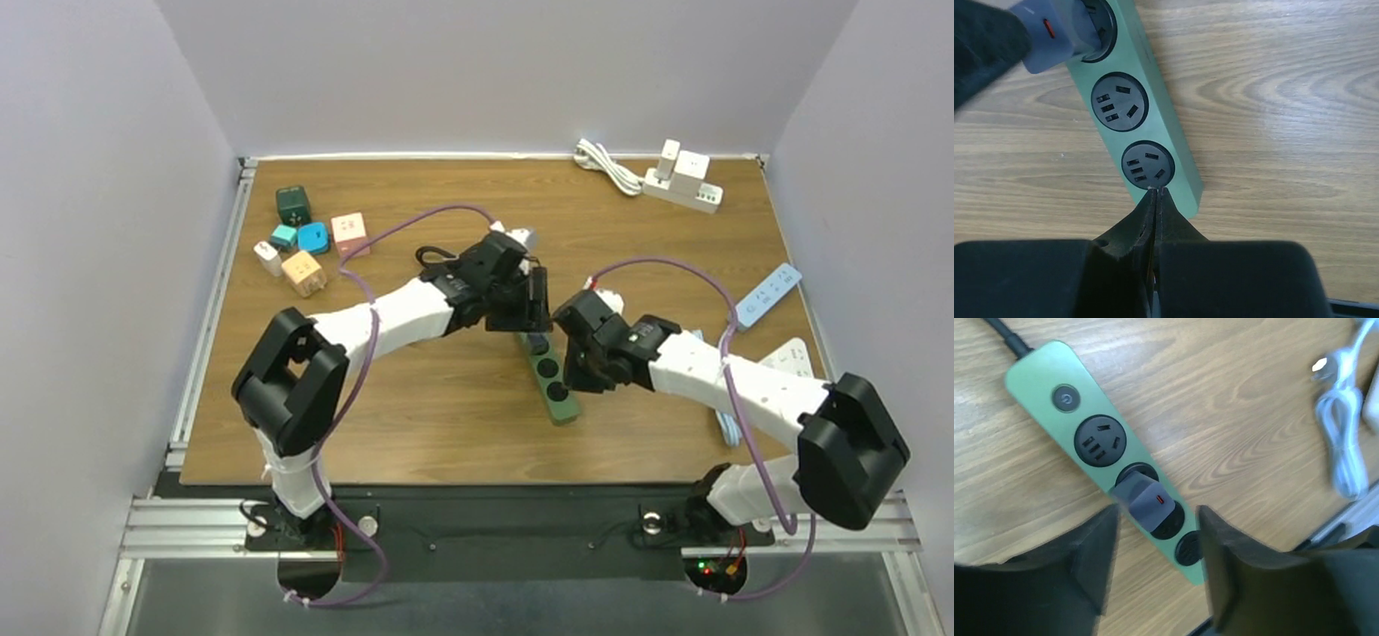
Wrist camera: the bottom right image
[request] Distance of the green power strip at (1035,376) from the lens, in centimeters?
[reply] The camera is 15.2 centimeters from the green power strip at (1035,376).
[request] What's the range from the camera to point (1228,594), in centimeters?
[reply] I'd say 7.5 centimeters.
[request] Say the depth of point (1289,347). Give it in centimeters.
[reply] 29.1 centimeters.
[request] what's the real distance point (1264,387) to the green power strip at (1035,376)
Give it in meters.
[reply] ~0.233 meters
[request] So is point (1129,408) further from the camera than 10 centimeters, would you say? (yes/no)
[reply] Yes
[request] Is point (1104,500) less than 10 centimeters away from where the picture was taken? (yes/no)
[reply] No
